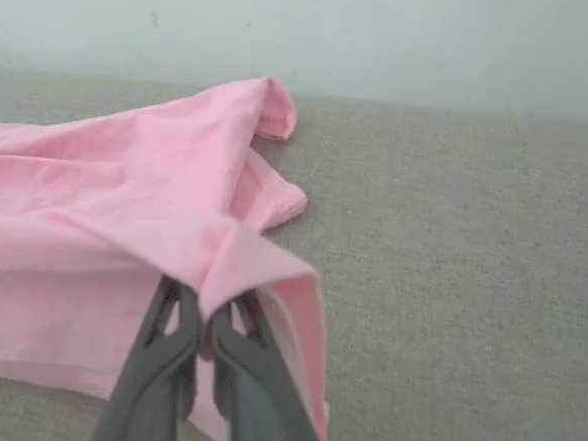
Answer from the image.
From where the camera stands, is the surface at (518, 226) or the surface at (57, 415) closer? When the surface at (518, 226) and the surface at (57, 415) are compared by distance to the camera, the closer is the surface at (57, 415).
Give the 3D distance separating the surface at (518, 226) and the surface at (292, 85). In the real scene, the surface at (518, 226) and the surface at (292, 85) are separated by 0.309m, point to point.
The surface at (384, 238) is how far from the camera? The camera sees the surface at (384, 238) at a depth of 0.303m.
